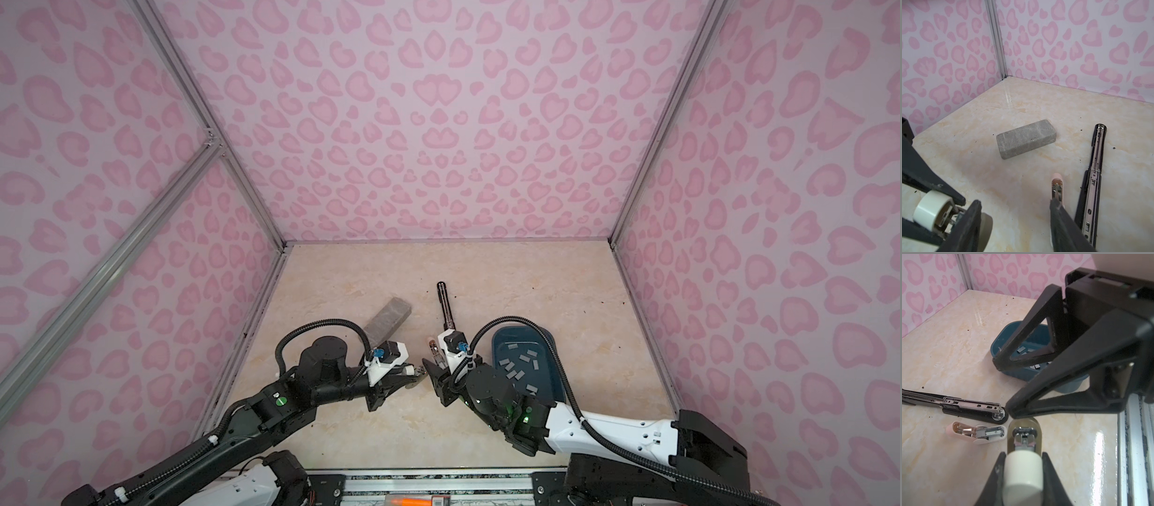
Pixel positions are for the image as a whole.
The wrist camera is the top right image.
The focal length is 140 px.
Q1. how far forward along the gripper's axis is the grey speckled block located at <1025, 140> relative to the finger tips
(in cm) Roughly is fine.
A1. 26 cm from the fingertips.

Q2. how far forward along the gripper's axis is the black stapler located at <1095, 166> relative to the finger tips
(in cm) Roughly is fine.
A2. 17 cm from the fingertips.

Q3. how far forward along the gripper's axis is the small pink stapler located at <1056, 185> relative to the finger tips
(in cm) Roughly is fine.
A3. 11 cm from the fingertips.

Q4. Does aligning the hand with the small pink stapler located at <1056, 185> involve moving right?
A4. Yes

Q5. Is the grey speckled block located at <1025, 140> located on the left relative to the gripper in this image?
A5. No

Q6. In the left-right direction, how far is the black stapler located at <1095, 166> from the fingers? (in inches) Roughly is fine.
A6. From here, 7 in to the right.

